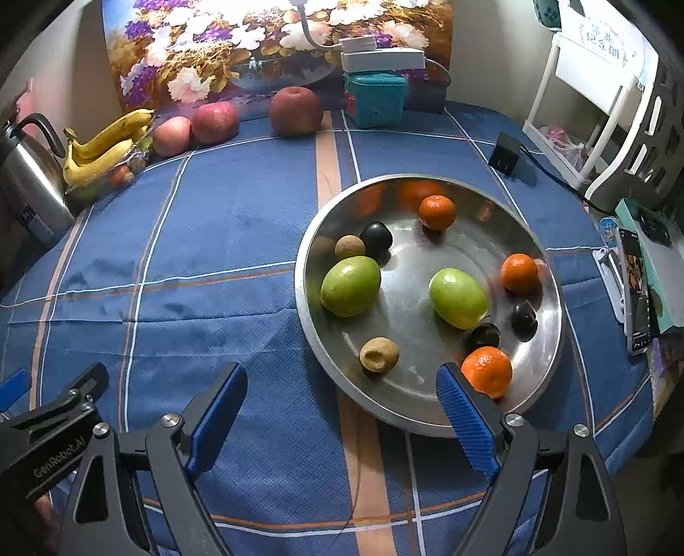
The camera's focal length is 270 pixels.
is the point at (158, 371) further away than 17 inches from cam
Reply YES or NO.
NO
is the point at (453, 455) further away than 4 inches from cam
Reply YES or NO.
YES
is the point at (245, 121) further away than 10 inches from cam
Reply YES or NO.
YES
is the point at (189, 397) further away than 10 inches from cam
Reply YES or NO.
NO
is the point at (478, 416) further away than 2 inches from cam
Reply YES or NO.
YES
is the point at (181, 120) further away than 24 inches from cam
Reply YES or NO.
NO
